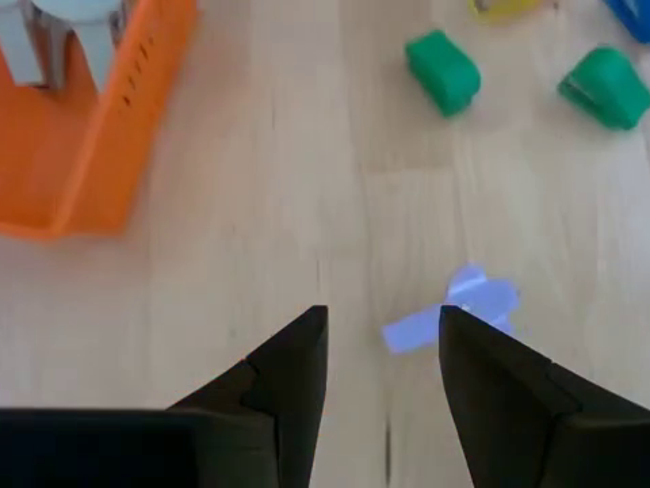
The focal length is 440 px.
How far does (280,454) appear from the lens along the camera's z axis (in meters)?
0.061

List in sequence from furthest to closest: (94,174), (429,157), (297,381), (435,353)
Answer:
(429,157) > (435,353) > (94,174) > (297,381)

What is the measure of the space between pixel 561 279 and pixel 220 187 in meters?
0.162

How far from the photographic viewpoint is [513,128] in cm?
21.2

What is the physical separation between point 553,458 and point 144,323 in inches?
6.89

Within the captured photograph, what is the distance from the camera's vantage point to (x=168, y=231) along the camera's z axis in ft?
0.665

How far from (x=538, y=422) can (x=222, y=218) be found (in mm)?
167

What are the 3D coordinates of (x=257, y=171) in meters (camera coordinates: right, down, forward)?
(-0.031, -0.034, 0.208)

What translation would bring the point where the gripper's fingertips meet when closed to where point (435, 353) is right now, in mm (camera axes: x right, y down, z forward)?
(34, 27, 79)

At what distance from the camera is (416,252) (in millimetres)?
198

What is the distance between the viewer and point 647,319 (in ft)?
0.622

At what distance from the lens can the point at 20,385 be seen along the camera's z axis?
18.8cm

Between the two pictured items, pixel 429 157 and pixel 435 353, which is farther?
pixel 429 157

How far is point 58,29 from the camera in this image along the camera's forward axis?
0.211 meters

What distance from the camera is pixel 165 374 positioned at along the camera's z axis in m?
0.188

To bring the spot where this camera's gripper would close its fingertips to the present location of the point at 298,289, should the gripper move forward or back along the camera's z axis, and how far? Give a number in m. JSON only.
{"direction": "forward", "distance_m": 0.087}

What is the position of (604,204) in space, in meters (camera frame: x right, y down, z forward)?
(0.133, -0.019, 0.202)

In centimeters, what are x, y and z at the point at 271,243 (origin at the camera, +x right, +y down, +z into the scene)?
(-2.4, 0.0, 20.0)

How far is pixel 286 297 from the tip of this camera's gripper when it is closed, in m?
0.091

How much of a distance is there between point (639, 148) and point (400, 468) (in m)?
0.189

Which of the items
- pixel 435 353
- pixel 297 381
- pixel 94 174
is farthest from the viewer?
pixel 435 353

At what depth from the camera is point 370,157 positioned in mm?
209

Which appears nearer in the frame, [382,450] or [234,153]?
[382,450]

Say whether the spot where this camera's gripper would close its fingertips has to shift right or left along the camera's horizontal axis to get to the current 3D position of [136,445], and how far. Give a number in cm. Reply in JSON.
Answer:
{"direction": "left", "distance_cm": 3.0}

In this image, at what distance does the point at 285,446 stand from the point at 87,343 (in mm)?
162

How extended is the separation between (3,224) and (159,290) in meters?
0.064

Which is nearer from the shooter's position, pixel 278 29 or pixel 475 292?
pixel 475 292
